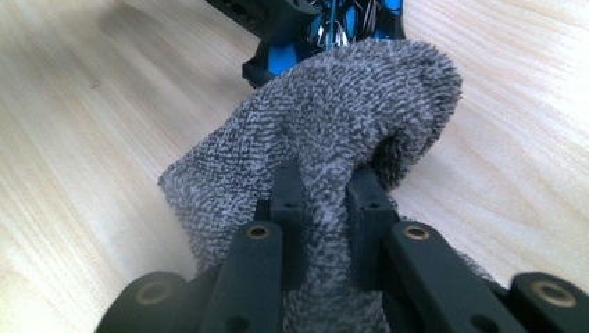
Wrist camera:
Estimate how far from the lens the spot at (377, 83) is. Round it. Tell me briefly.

About 3 in from the camera.

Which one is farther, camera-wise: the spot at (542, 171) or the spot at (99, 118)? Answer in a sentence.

That would be the spot at (99, 118).

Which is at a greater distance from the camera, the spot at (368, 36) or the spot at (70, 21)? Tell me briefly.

The spot at (70, 21), I'd say.

